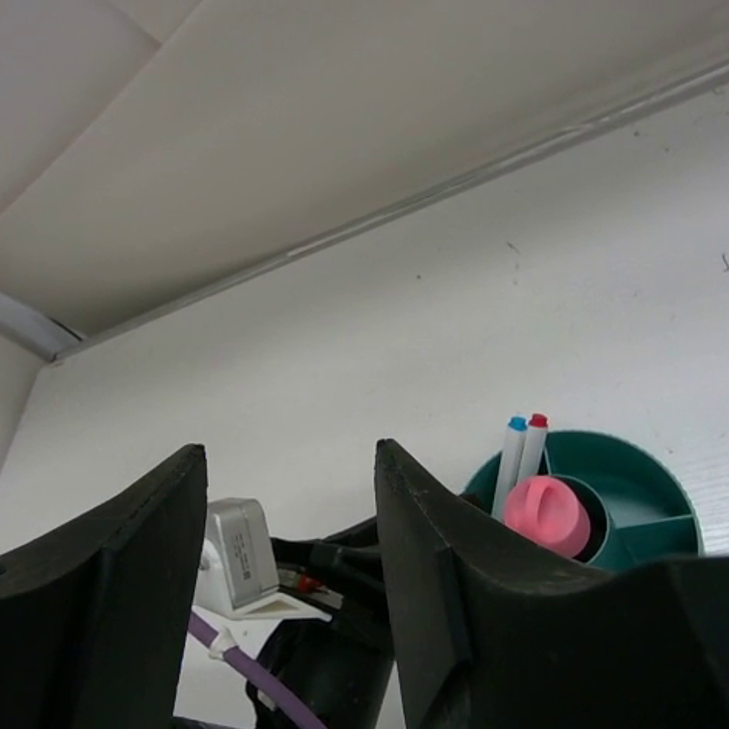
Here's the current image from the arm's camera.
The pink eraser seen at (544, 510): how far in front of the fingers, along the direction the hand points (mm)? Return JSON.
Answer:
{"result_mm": 74}
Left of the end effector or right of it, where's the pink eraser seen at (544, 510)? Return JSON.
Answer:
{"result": "right"}
